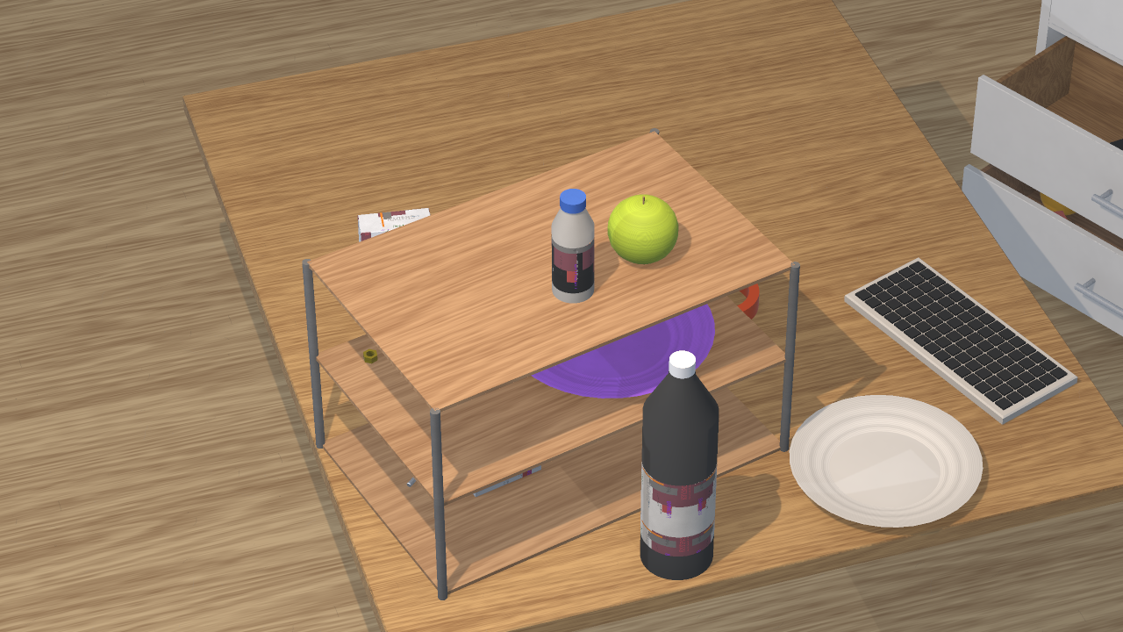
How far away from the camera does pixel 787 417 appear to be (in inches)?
146.38

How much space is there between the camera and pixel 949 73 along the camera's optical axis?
5553 millimetres

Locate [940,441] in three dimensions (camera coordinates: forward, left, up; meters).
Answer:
(3.756, -0.472, -0.156)

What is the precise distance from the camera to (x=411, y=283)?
354.4 centimetres

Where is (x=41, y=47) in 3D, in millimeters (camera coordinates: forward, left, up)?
(5623, 968, 499)

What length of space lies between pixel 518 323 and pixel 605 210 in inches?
9.20

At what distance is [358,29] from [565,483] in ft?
6.99

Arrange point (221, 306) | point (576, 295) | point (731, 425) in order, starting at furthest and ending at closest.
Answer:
point (221, 306)
point (731, 425)
point (576, 295)

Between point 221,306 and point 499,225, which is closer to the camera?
point 499,225

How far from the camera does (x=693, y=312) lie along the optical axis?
12.154 feet

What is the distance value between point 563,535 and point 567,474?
10.6cm

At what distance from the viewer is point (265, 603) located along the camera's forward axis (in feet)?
14.87

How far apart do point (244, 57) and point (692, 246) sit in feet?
7.13

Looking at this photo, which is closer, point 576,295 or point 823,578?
point 576,295

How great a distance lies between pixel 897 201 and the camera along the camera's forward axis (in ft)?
13.57

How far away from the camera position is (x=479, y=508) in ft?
12.05

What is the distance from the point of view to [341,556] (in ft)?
15.11
